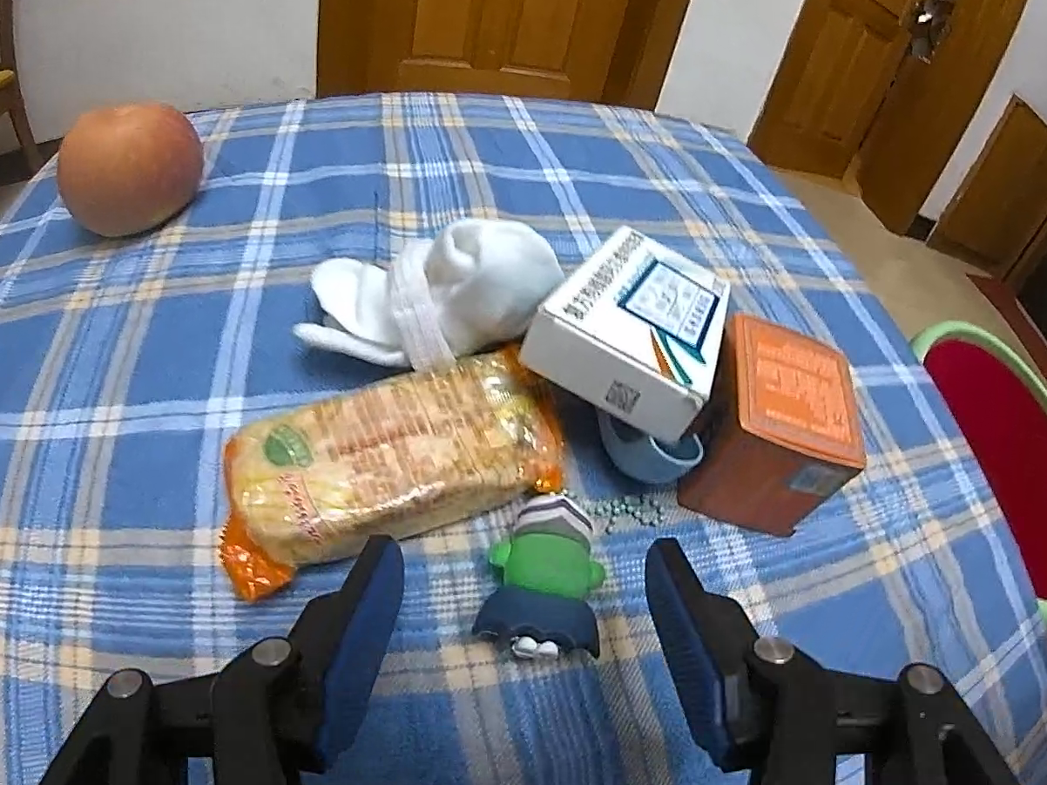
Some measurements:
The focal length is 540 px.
The depth of the orange snack wrapper at pixel x=403, y=456 is 5 inches.
Judging by eye, the orange box at pixel x=780, y=425 is 5 inches from the camera.
